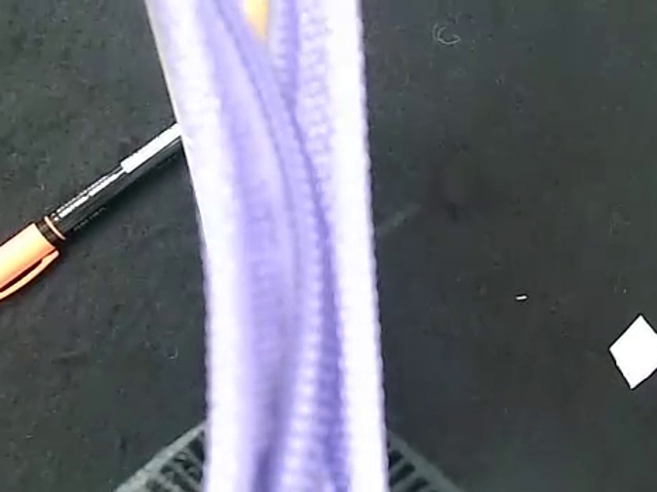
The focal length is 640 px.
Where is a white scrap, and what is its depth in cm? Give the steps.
Location: (640, 352)
Edges: (621, 337), (655, 371)
Span in pixels = √((655 - 621)² + (371 - 337)²) = 48 px
True span ≈ 2.0 cm
Depth = focal length × true span / span in pixels = 640 × 2.0 / 48 = 26.7 cm
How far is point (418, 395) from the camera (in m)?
0.257
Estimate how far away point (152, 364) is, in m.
0.249
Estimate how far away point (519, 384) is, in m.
0.260
